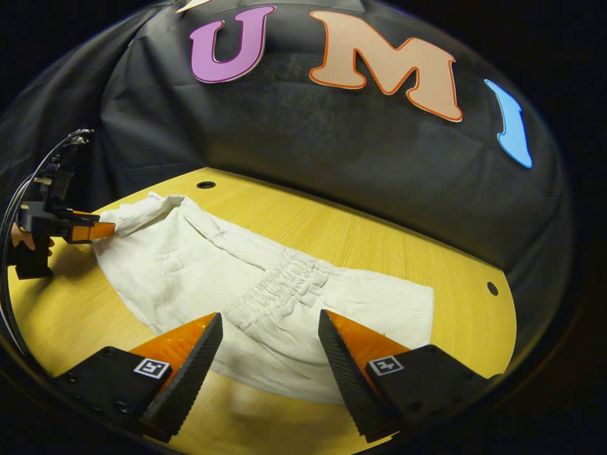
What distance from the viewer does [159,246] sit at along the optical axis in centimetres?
26.2

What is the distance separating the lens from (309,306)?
8.96 inches

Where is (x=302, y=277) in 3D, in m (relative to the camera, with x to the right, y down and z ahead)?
(0.000, 0.075, 0.262)

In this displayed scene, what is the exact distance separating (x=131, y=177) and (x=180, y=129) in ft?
1.343

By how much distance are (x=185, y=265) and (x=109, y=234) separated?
0.191m

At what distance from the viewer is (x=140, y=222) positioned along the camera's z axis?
0.953 ft

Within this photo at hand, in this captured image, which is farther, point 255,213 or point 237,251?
point 255,213

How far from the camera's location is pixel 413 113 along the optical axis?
32.3 centimetres

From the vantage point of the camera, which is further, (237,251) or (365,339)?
(237,251)

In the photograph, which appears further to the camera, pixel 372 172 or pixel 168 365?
pixel 372 172

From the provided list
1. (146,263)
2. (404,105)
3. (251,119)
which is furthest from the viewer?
(251,119)

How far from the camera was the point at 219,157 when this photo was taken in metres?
0.555

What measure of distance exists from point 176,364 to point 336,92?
0.517 meters

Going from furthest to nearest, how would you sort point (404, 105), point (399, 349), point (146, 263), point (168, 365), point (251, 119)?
point (251, 119) > point (404, 105) > point (146, 263) > point (399, 349) > point (168, 365)

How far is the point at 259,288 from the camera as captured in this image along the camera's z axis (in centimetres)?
23.6

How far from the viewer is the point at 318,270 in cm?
28.1

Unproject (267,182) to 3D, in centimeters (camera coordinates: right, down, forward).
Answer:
(-10.8, -16.0, 60.9)

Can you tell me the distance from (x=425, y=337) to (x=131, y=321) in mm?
376

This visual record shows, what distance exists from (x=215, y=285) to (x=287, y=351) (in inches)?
5.21

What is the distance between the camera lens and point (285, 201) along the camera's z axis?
521 millimetres

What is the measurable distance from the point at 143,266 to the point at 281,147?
0.419 m

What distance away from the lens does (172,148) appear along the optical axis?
0.601 metres

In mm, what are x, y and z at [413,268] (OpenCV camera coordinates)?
(231, 93, 372)
